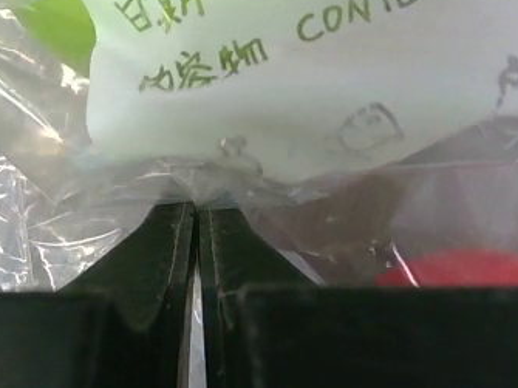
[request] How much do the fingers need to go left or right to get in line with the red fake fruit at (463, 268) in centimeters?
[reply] right: 7.9 centimeters
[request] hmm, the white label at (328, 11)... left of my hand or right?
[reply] right
